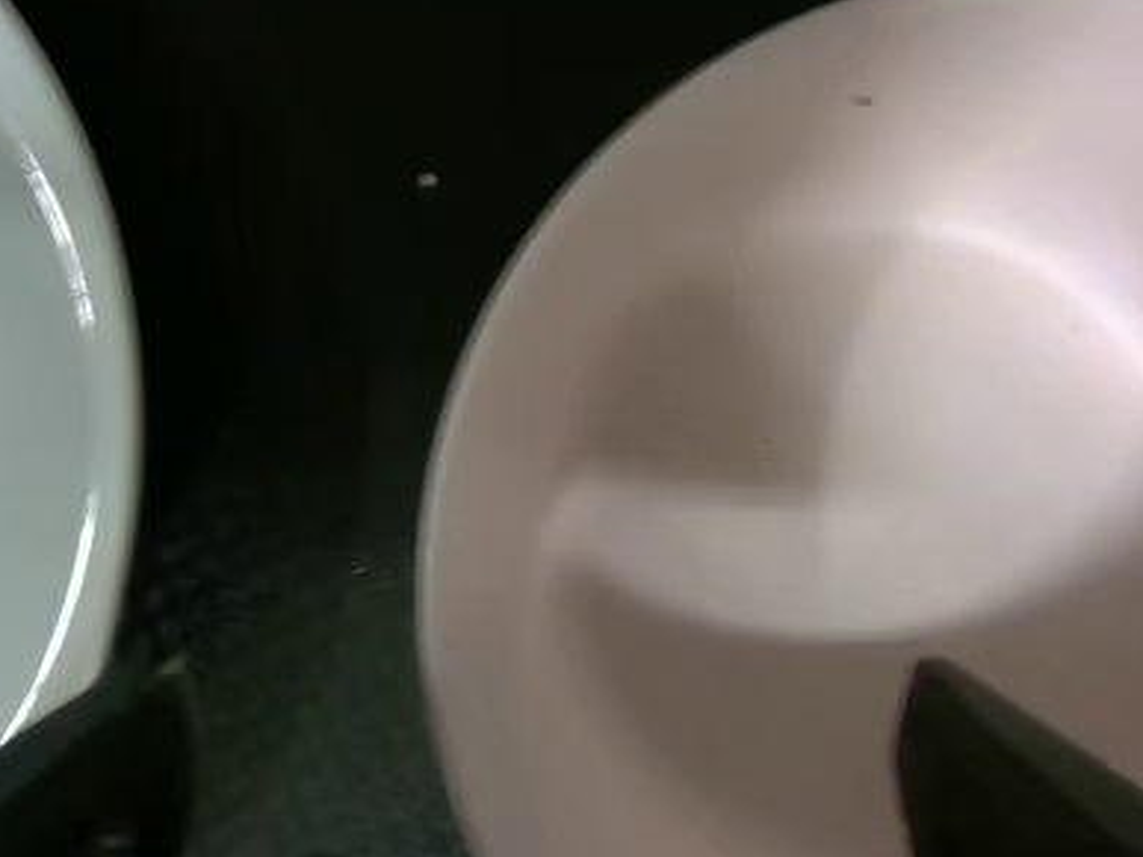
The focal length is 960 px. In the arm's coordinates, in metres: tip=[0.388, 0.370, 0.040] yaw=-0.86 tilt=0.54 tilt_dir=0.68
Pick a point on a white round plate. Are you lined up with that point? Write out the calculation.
White round plate: at (976, 364)
Where the gripper would land: (529, 696)
Error right in the picture ≈ 0.065 m
Error up in the picture ≈ 0.038 m
Picture right, in the arm's axes = (cos(yaw), sin(yaw)) = (cos(-0.86), sin(-0.86)) = (0.652, -0.758)
Picture up, in the arm's axes = (-sin(yaw), cos(yaw)) = (0.758, 0.652)
Move = error right × picture right + error up × picture up = 0.065 × (0.652, -0.758) + 0.038 × (0.758, 0.652) = (0.071, -0.024) m
New position = tip + move = (0.388, 0.370) + (0.071, -0.024) = (0.459, 0.346) m
Distance to move = √(0.071² + (-0.024)²) = 0.075 m
Lined up (within 0.02 m)? 0.075 ≥ 0.02, so no
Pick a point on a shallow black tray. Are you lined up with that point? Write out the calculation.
Shallow black tray: at (347, 4)
Where the gripper would land: (529, 696)
Error right in the picture ≈ -0.028 m
Error up in the picture ≈ 0.093 m
Picture right, in the arm's axes = (cos(yaw), sin(yaw)) = (cos(-0.86), sin(-0.86)) = (0.652, -0.758)
Picture up, in the arm's axes = (-sin(yaw), cos(yaw)) = (0.758, 0.652)
Move = error right × picture right + error up × picture up = -0.028 × (0.652, -0.758) + 0.093 × (0.758, 0.652) = (0.052, 0.082) m
New position = tip + move = (0.388, 0.370) + (0.052, 0.082) = (0.440, 0.452) m
Distance to move = √(0.052² + 0.082²) = 0.097 m
Lined up (within 0.02 m)? 0.097 ≥ 0.02, so no
